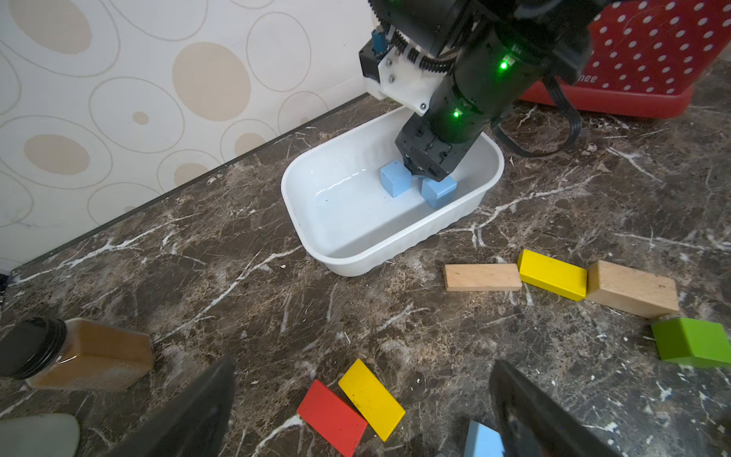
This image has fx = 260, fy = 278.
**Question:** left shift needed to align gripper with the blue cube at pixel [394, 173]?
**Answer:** No

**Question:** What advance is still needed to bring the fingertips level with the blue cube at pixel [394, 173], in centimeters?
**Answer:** 27.1 cm

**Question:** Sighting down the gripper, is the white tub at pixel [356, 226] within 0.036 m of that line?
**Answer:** No

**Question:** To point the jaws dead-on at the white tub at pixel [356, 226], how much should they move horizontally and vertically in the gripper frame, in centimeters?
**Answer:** 0.9 cm to the left, then 6.3 cm down

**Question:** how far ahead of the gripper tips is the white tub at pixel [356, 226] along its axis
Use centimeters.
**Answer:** 24.1 cm

